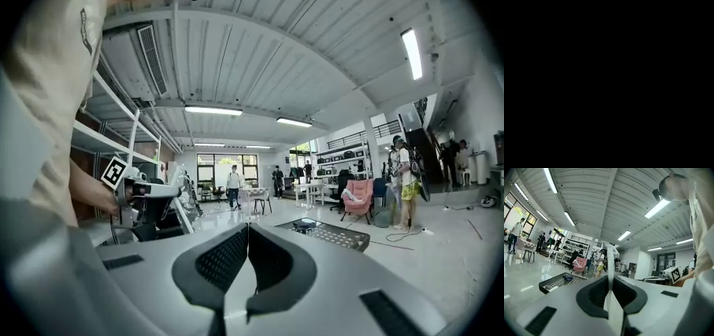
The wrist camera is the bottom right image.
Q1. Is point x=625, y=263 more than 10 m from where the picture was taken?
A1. No.

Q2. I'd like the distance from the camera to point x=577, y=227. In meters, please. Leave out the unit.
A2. 3.78

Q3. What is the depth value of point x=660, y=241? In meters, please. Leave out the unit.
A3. 2.87

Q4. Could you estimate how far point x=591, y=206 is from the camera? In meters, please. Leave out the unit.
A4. 1.80

